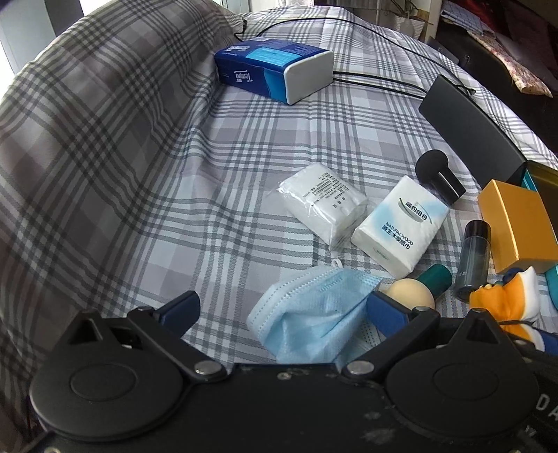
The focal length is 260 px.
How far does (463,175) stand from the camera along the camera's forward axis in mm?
244

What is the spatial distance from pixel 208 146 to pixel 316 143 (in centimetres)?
12.2

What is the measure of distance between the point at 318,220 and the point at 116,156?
19.9cm

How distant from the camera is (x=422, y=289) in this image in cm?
15.4

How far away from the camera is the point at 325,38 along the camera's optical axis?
17.47 inches

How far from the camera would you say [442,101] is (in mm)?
262

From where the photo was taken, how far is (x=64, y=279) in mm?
147

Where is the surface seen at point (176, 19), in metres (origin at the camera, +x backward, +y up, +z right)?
(-0.256, 0.301, -0.156)

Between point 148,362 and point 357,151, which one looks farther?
point 357,151

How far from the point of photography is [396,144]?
27.1 cm

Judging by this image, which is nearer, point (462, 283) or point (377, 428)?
point (377, 428)

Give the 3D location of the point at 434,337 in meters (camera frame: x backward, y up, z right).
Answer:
(-0.083, -0.042, 0.057)

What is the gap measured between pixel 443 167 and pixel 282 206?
161mm

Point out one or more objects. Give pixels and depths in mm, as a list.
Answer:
- blue face mask (307,314): 141 mm
- plaid bedsheet (140,174): 239 mm

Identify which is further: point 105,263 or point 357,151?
point 357,151

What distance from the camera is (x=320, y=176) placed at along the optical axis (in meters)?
0.213

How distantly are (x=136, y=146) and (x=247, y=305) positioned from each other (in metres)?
0.196

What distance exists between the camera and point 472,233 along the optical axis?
0.599 feet
